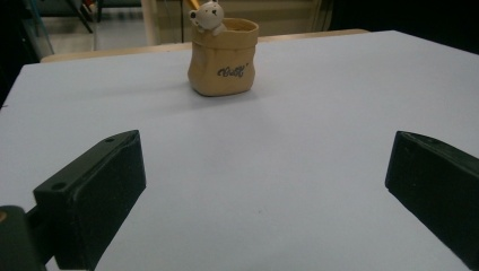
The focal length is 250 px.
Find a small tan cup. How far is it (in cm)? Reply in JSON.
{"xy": [221, 66], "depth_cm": 27.7}
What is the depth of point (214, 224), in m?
0.17
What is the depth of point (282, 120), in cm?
27.4
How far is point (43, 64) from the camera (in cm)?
36.3
